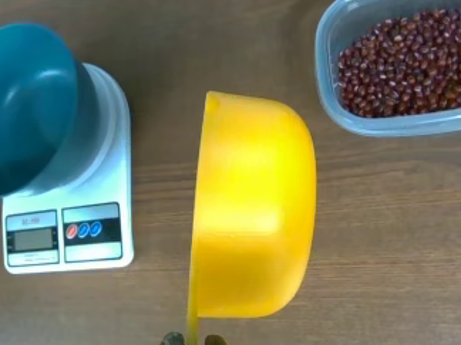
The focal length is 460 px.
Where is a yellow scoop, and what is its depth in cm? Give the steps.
Pixel: (255, 165)
Endpoints: (246, 317), (263, 100)
Apparent span = √((263 - 246)² + (317 - 100)²) = 218 px
Actual span ≈ 5.1 cm
Distance = focal length × actual span / apparent span = 460 × 5.1 / 218 = 10.8 cm
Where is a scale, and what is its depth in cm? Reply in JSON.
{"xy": [66, 225], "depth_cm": 47.0}
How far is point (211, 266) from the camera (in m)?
0.099
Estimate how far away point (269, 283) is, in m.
0.102
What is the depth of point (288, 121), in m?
0.109
